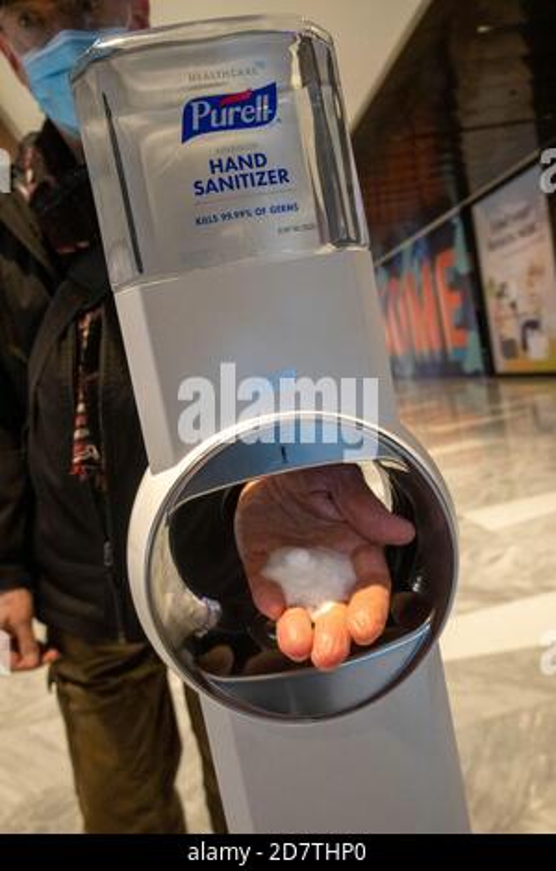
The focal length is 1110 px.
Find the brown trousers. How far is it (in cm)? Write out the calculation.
Position in the image: (126, 738)
Endpoints: (78, 638), (165, 833)
Size in the image = √((165 - 78)² + (833 - 638)²) = 214 px
Physical size ≈ 35.9 cm
Distance = focal length · physical size / size in the image = 1110 · 35.9 / 214 = 186.2 cm
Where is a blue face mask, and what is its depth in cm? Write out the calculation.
Position in the image: (58, 75)
Endpoints: (49, 117), (73, 30)
Size in the image = √((73 - 49)² + (117 - 30)²) = 90 px
Physical size ≈ 12.4 cm
Distance = focal length · physical size / size in the image = 1110 · 12.4 / 90 = 152.9 cm
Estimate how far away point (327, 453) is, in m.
1.170
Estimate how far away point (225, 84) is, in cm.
113.0
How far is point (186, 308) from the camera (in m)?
1.154
